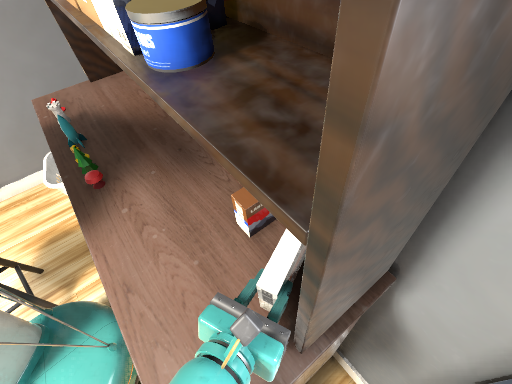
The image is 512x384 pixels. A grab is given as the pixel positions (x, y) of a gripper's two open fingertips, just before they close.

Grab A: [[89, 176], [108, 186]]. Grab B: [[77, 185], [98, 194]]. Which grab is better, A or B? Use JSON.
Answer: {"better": "A", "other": "slips"}

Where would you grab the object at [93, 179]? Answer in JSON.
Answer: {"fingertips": [[84, 189], [109, 175]]}

